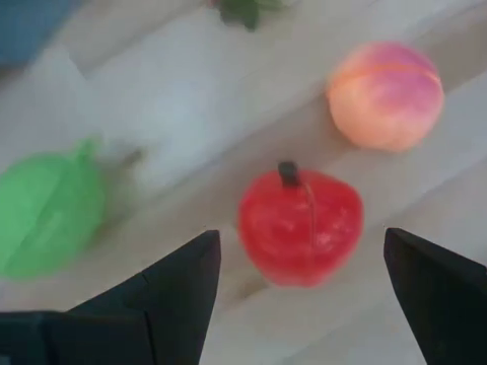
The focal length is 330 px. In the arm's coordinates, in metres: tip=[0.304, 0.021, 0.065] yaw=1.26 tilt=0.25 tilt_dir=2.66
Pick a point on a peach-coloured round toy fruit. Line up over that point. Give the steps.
Peach-coloured round toy fruit: pixel (387, 94)
Where the gripper would land: (294, 221)
Gap right in the image: about 0.042 m
Gap up in the image: about 0.055 m
Image right, in the arm's axes = (cos(yaw), sin(yaw)) = (cos(1.26), sin(1.26)) = (0.306, 0.952)
Image up, in the arm's axes = (-sin(yaw), cos(yaw)) = (-0.952, 0.306)
Move = gap right * image right + gap up * image up = 0.042 * (0.306, 0.952) + 0.055 * (-0.952, 0.306) = (-0.040, 0.057) m
New position = tip + move = (0.304, 0.021) + (-0.040, 0.057) = (0.264, 0.078) m
Length of the move = sqrt((-0.040)^2 + 0.057^2) = 0.070 m
Lined up to begin with (within 0.02 m)? 0.070 >= 0.02, so no
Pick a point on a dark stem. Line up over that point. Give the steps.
Dark stem: pixel (289, 174)
Where the gripper would land: (294, 221)
Gap right in the image: about -0.002 m
Gap up in the image: about 0.018 m
Image right, in the arm's axes = (cos(yaw), sin(yaw)) = (cos(1.26), sin(1.26)) = (0.306, 0.952)
Image up, in the arm's axes = (-sin(yaw), cos(yaw)) = (-0.952, 0.306)
Move = gap right * image right + gap up * image up = -0.002 * (0.306, 0.952) + 0.018 * (-0.952, 0.306) = (-0.018, 0.004) m
New position = tip + move = (0.304, 0.021) + (-0.018, 0.004) = (0.286, 0.025) m
Length of the move = sqrt((-0.018)^2 + 0.004^2) = 0.018 m
Lined up to begin with (within 0.02 m)? 0.018 < 0.02, so yes
